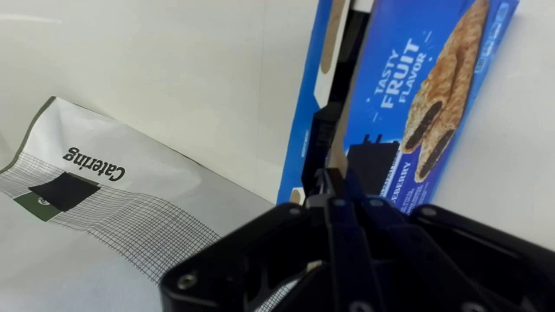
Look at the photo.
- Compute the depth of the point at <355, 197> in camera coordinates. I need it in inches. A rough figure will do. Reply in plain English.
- 5 inches, roughly.
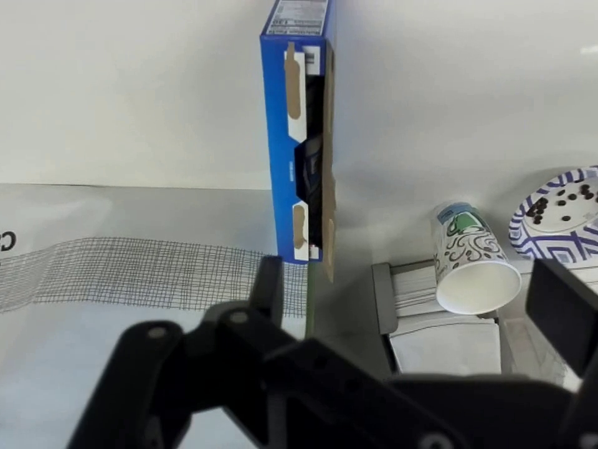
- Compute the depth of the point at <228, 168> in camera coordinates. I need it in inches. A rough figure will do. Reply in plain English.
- 20 inches, roughly.
